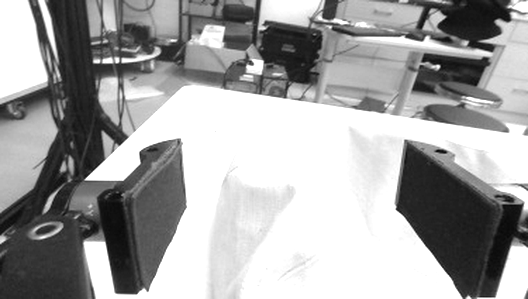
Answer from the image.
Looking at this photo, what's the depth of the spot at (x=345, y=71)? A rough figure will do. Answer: 180 centimeters
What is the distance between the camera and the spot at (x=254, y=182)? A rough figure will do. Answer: 17 centimeters
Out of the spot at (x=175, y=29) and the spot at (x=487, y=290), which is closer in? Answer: the spot at (x=487, y=290)
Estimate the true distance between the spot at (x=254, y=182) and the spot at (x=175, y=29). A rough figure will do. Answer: 311 centimeters
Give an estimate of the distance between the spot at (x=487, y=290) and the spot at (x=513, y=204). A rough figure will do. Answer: 2 centimeters
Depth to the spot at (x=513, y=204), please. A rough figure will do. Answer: 7 centimeters
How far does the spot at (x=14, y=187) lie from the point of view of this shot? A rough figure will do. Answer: 118 centimeters
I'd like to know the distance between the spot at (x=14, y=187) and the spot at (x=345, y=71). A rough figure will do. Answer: 170 centimeters
